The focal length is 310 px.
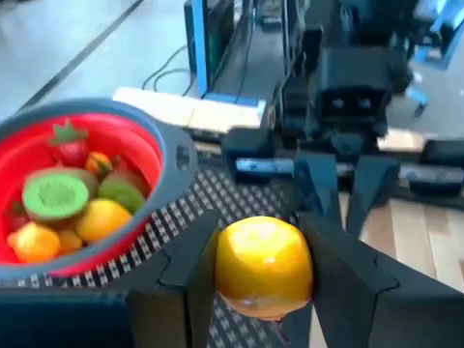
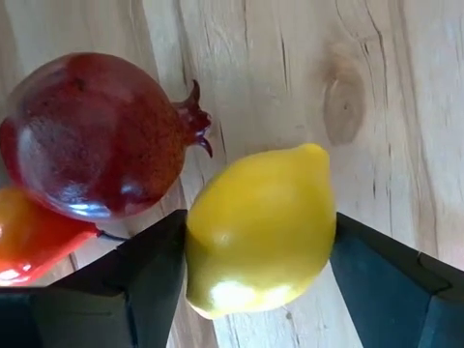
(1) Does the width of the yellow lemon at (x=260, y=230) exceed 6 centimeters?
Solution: no
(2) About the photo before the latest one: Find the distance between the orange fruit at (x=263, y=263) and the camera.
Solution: roughly 8.4 centimeters
